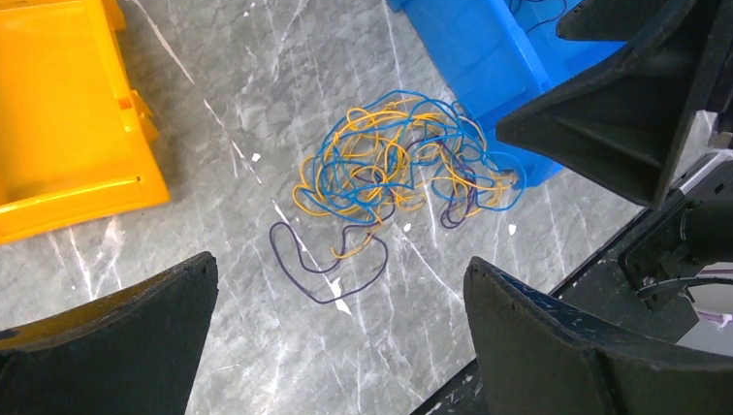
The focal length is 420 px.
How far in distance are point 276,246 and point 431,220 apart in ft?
0.457

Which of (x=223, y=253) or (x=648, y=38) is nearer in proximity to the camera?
(x=648, y=38)

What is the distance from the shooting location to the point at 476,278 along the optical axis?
133 millimetres

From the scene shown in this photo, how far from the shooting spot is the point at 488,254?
39.2 centimetres

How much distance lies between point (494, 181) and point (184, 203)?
0.276 metres

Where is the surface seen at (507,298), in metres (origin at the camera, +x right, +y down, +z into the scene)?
(0.035, 0.023, 0.105)

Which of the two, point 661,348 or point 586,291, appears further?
point 586,291

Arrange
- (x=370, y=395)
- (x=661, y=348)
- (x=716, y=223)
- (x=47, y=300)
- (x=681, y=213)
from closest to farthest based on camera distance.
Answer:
(x=661, y=348) < (x=47, y=300) < (x=370, y=395) < (x=716, y=223) < (x=681, y=213)

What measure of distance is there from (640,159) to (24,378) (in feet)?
0.646

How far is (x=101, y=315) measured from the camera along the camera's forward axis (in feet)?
0.282

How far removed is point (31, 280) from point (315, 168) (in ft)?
0.736

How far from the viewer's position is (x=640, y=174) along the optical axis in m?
0.175

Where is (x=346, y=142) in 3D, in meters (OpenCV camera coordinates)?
(-0.017, -0.057, 0.364)

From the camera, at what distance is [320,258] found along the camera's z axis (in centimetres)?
35.0

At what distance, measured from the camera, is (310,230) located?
1.145 ft

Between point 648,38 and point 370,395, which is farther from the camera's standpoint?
point 370,395

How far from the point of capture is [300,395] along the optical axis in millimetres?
336

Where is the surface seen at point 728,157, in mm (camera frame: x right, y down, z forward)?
(410, -56, 478)

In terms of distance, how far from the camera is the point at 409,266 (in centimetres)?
37.0

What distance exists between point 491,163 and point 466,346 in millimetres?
171

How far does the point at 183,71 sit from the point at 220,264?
15.7 cm

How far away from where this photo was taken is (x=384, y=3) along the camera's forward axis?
385 mm

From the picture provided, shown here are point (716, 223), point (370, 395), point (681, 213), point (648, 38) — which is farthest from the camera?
point (681, 213)
